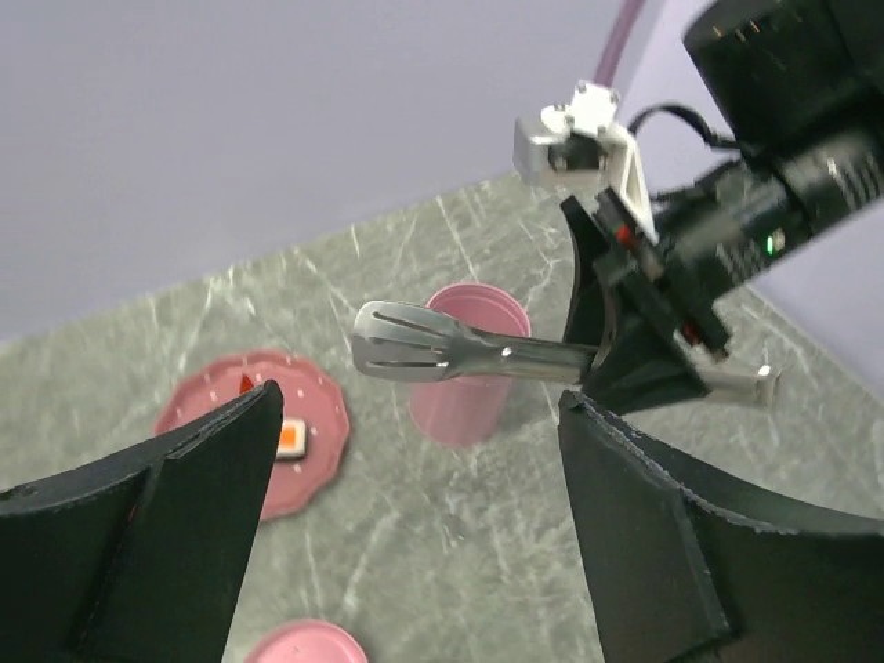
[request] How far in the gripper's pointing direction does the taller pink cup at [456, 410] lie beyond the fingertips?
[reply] 20.6 cm more.
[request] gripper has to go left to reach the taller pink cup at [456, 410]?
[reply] No
